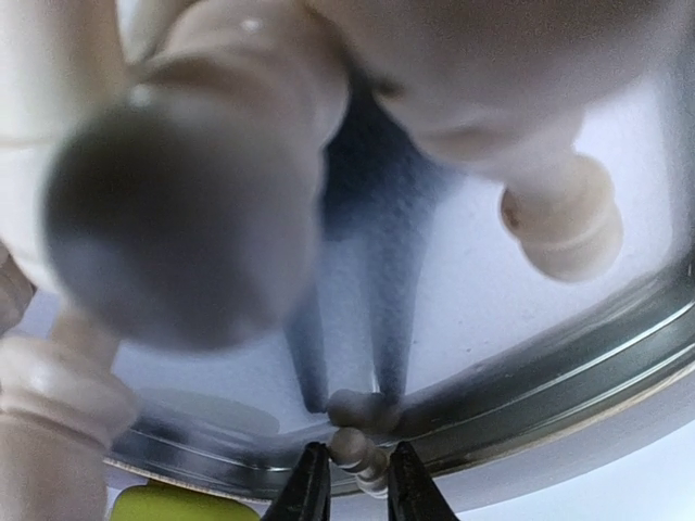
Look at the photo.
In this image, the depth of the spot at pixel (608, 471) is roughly 31.1 cm.
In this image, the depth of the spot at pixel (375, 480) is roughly 8.6 cm.
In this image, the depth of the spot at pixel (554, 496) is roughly 34.8 cm.
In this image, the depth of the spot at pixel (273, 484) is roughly 14.3 cm.
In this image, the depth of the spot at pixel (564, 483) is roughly 34.7 cm.
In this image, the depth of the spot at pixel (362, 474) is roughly 8.5 cm.
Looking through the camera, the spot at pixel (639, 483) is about 27.6 cm away.
